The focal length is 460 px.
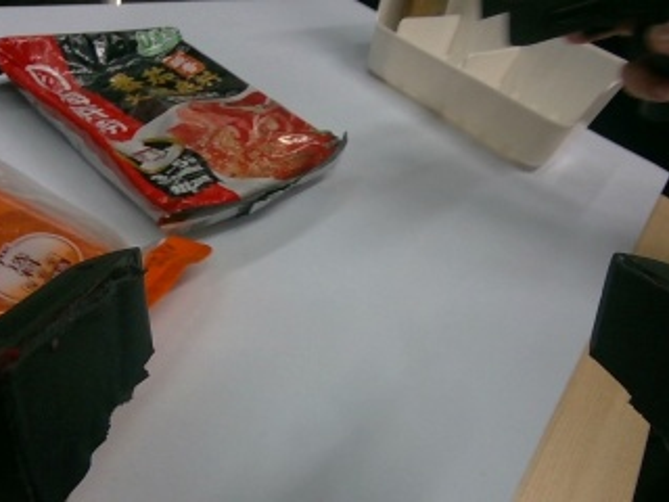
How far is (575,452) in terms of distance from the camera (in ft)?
0.793

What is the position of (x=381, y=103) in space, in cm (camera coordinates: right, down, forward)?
(4.6, -14.4, 44.3)

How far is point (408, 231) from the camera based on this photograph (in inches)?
12.06

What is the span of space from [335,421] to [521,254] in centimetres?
20.0

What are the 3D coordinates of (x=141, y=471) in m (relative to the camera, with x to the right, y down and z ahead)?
(-0.068, 0.078, 0.159)

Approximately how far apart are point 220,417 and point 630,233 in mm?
380

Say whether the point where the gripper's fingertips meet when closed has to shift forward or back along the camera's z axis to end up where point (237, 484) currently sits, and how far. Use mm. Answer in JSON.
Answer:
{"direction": "forward", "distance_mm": 52}

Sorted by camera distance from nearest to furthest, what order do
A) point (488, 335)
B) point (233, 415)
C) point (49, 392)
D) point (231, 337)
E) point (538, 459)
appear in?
point (49, 392) → point (233, 415) → point (231, 337) → point (538, 459) → point (488, 335)

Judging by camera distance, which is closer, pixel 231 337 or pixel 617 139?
pixel 231 337

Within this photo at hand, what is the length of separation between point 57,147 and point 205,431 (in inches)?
7.79

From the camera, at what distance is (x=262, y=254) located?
9.95 inches

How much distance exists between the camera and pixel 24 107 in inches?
11.24

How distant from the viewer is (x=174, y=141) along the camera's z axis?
0.831 feet

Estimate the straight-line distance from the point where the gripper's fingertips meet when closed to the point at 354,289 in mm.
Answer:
141

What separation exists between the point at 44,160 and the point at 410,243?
22.5 centimetres

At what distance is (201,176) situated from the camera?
0.235 metres

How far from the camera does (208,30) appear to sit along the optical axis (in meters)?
0.452

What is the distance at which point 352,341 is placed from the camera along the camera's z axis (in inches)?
8.93

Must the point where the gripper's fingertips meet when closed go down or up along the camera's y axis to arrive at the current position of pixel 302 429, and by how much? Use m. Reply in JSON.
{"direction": "down", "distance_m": 0.066}

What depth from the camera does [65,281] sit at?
0.247ft

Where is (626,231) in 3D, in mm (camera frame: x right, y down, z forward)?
(253, -17, 395)

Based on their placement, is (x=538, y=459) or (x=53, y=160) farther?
(x=53, y=160)

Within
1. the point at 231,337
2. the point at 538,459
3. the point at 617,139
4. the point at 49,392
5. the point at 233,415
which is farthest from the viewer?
the point at 617,139

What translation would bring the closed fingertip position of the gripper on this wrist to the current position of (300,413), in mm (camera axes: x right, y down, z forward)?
(-23, 61, 79)

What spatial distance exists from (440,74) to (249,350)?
337 millimetres

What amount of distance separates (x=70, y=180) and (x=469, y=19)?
0.455m

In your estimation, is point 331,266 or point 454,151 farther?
point 454,151
